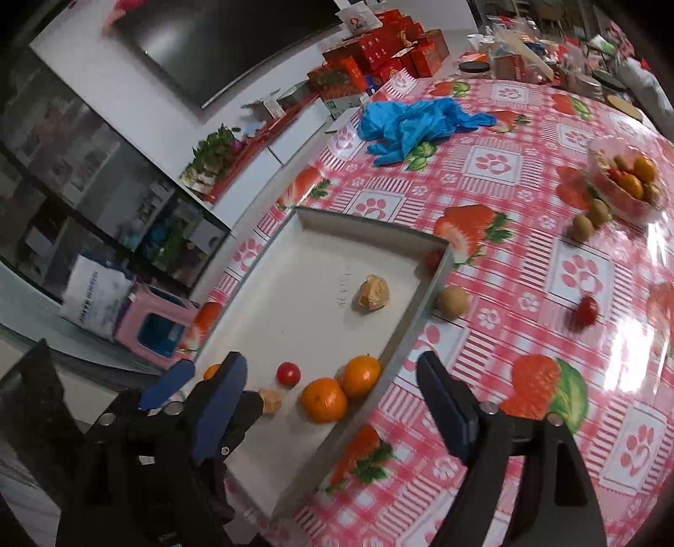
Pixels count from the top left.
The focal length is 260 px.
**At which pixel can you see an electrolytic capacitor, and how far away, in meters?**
There isn't an electrolytic capacitor in this view.

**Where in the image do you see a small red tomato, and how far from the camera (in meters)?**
x=289, y=373, 0.230 metres

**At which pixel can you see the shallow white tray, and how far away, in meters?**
x=311, y=236, 0.333 metres

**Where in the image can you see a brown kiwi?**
x=453, y=301

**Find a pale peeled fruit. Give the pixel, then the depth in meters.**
x=373, y=293, 0.222 metres

